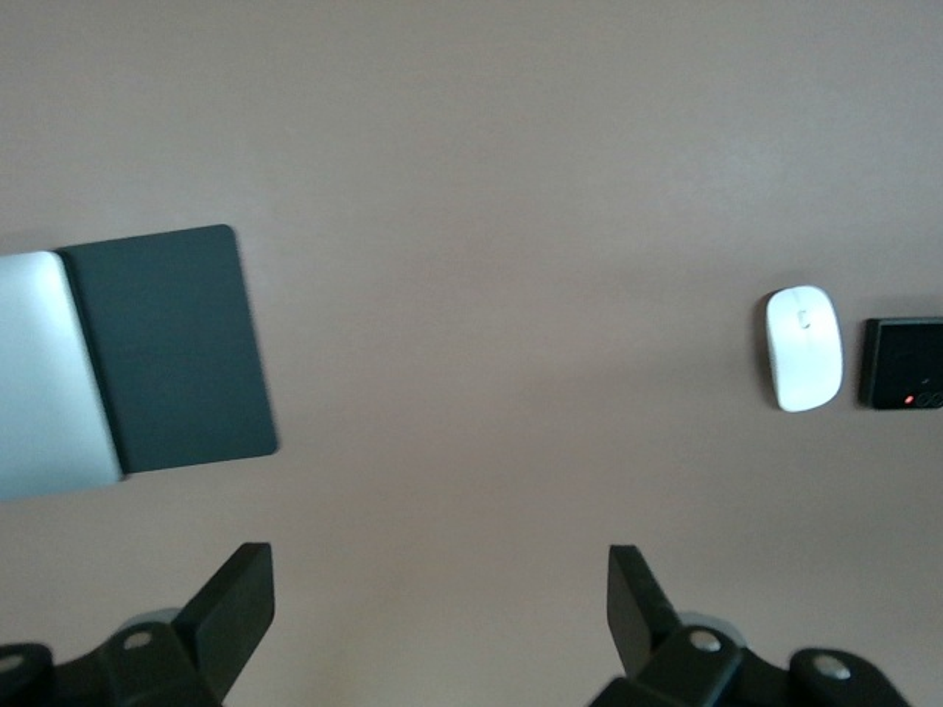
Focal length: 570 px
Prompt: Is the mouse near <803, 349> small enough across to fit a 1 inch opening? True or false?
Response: False.

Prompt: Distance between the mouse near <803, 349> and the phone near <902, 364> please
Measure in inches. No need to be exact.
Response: 4 inches.

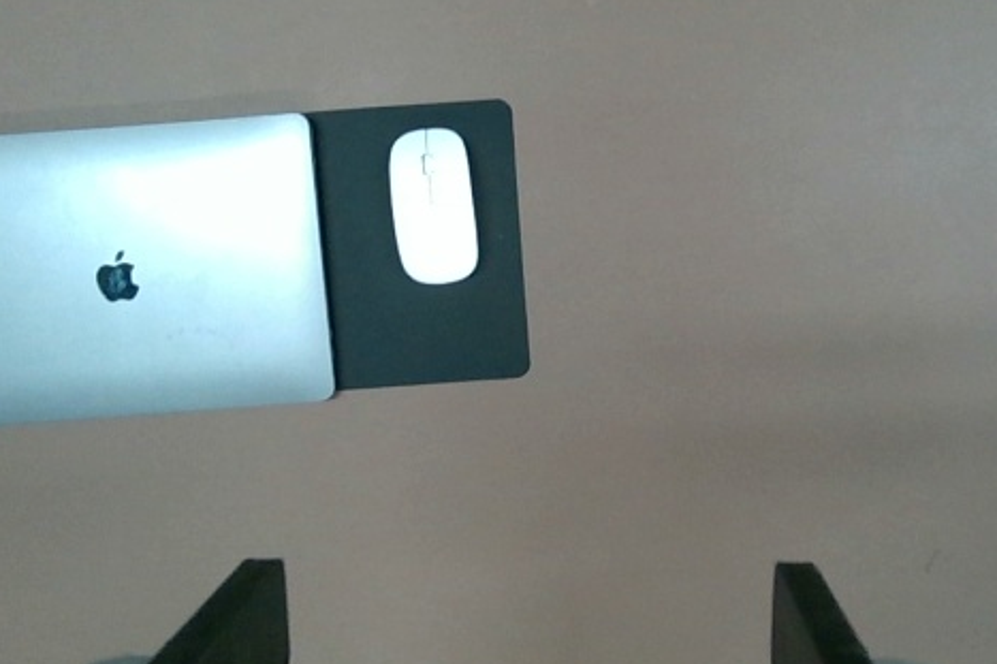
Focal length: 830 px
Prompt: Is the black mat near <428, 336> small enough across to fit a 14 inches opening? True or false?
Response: True.

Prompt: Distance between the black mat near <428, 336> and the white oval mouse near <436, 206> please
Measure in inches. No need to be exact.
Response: 4 inches.

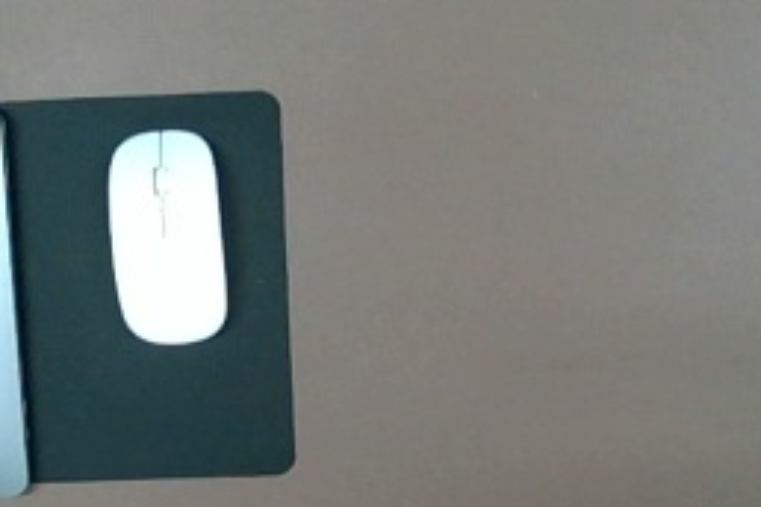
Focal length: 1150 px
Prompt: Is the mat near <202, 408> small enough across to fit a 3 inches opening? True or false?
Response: False.

